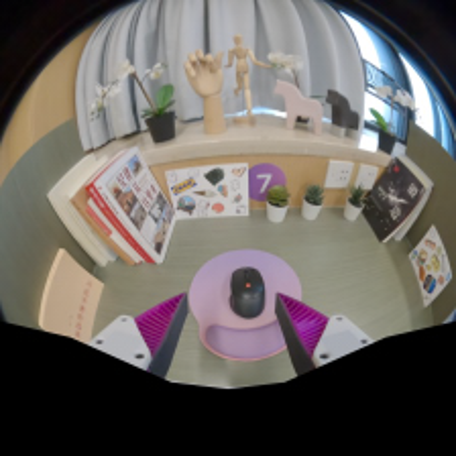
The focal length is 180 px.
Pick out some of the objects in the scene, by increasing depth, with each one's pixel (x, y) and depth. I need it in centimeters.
- purple mouse pad: [231, 336]; 26.4 cm
- beige notebook: [80, 200]; 26.4 cm
- red and white book: [94, 212]; 29.1 cm
- black computer mouse: [247, 294]; 29.6 cm
- red and white book: [127, 192]; 32.1 cm
- black horse figurine: [343, 115]; 35.3 cm
- potted white orchid: [159, 119]; 37.1 cm
- pink horse figurine: [296, 106]; 37.9 cm
- small potted succulent: [355, 202]; 42.7 cm
- small potted succulent: [277, 196]; 43.2 cm
- small potted succulent: [312, 200]; 43.6 cm
- sticker sheet: [210, 190]; 46.2 cm

